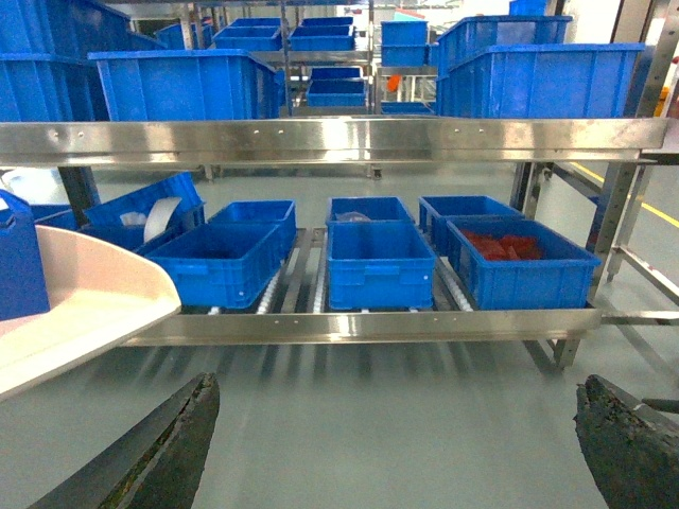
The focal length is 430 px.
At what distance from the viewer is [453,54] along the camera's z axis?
1502 mm

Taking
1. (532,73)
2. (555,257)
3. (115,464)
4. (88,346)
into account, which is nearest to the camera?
(115,464)

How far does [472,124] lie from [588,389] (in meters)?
0.972

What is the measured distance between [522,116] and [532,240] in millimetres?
645

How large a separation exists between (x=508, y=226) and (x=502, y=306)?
1.621 ft

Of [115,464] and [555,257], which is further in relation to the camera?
[555,257]

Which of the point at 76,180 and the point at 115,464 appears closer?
the point at 115,464

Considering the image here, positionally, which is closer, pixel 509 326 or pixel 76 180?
pixel 509 326

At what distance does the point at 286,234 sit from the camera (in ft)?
5.738

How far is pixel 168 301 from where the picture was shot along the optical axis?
1.070 ft

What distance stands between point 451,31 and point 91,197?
5.268 ft

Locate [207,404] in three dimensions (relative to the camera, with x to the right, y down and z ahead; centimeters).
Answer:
(-3.2, 3.2, 9.4)

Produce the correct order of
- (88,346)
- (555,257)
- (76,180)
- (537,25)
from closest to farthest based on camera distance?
(88,346)
(537,25)
(555,257)
(76,180)

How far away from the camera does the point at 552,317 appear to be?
1239 mm

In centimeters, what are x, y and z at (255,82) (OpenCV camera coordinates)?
(-22.9, -44.5, 103.6)

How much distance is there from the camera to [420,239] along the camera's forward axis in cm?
141.0

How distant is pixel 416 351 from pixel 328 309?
1.407ft

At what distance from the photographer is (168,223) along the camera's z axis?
5.258 ft

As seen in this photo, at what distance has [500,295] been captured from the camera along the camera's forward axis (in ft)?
4.073

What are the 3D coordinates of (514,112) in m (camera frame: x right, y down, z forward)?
(0.395, -0.358, 1.002)

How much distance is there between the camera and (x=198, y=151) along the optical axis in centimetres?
98.9

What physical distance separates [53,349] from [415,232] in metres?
1.321

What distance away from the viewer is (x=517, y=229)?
1625mm
